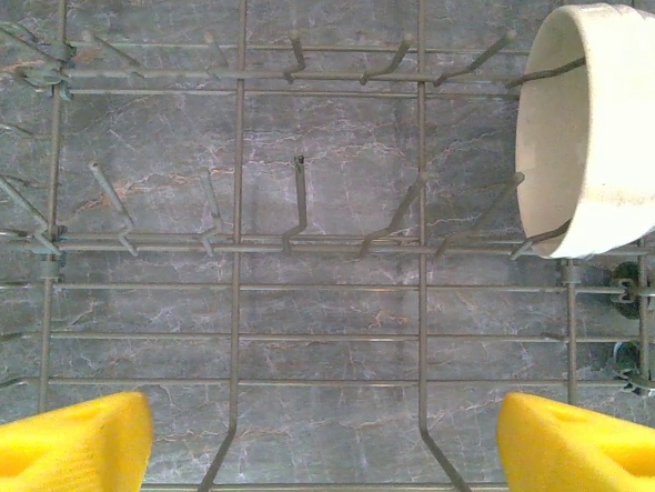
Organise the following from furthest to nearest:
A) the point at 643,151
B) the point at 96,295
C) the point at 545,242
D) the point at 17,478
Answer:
the point at 96,295 > the point at 545,242 > the point at 643,151 > the point at 17,478

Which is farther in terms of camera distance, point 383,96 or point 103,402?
point 383,96

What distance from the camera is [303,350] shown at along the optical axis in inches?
11.09

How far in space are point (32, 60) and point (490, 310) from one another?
0.351 m

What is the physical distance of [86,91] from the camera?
263 mm

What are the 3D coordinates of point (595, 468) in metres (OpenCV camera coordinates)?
(0.039, 0.033, 0.063)

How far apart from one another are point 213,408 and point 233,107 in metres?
0.200

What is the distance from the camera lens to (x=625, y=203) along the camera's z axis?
167 millimetres

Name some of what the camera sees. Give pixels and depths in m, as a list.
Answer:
- cream bowl [608,121]: 0.156 m

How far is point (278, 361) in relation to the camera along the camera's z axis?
28.1 centimetres

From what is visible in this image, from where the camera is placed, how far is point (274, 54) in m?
0.297

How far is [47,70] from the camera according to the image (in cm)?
24.6

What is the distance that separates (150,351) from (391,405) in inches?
6.31

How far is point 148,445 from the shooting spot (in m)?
0.094

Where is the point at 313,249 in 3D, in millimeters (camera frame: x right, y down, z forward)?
(-8, 2, 250)

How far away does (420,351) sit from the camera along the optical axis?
25.1 centimetres

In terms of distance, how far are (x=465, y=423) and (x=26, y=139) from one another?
347mm

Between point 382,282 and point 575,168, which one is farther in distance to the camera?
point 382,282
